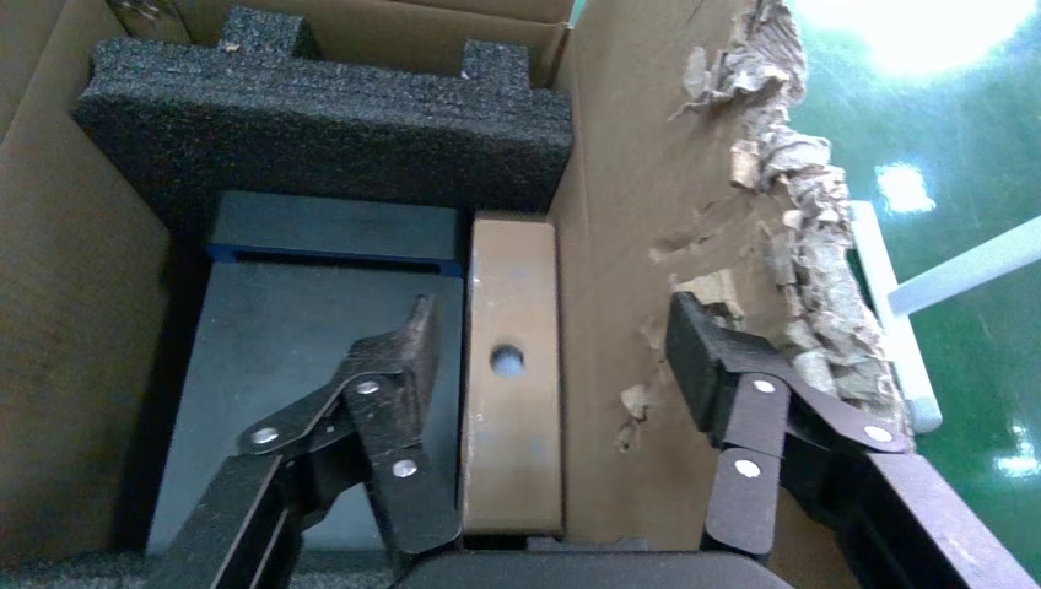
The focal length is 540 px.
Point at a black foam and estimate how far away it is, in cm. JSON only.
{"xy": [232, 117], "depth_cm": 28.7}
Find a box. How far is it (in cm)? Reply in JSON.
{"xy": [96, 285], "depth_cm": 30.0}
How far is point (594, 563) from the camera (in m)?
0.07
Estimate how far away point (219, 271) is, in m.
0.34
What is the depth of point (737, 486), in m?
0.08
